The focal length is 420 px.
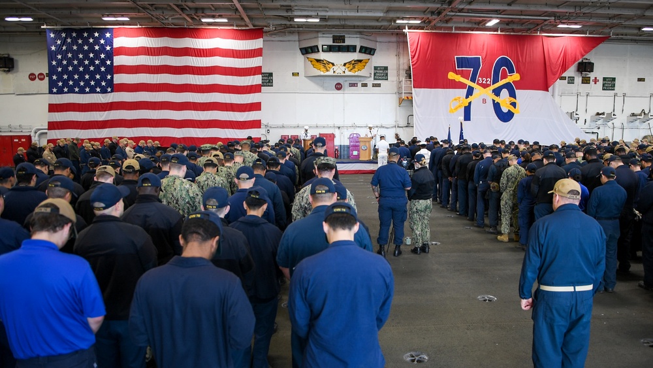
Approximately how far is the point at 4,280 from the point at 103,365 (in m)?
1.25

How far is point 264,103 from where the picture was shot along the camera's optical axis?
20.3 m

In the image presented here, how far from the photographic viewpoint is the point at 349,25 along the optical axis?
1891 cm

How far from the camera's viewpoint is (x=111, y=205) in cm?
313

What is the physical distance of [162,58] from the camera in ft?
57.6

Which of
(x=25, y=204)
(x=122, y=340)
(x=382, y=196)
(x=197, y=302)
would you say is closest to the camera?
(x=197, y=302)

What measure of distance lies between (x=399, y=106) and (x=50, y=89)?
1538cm

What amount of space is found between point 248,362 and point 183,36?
16.9 meters

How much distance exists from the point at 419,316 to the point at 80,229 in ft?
12.6

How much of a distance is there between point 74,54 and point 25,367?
1860 centimetres

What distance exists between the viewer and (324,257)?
228 centimetres

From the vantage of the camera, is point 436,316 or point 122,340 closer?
point 122,340

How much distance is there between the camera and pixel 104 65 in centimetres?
1750

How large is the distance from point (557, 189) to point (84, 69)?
19.0 m

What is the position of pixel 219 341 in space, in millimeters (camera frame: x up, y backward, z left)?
(-874, -2346, 597)

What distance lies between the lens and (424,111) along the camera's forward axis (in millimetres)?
19031

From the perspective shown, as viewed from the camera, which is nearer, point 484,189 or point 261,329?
point 261,329

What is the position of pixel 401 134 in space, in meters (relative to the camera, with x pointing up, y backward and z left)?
(2.44, -21.02, -3.72)

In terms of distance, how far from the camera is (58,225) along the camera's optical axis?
238 centimetres

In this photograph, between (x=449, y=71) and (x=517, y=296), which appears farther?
(x=449, y=71)

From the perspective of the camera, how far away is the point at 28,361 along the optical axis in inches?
91.9

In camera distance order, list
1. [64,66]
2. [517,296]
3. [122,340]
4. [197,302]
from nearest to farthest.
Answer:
[197,302] → [122,340] → [517,296] → [64,66]

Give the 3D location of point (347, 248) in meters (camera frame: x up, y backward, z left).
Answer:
(-0.35, -2.31, -0.12)
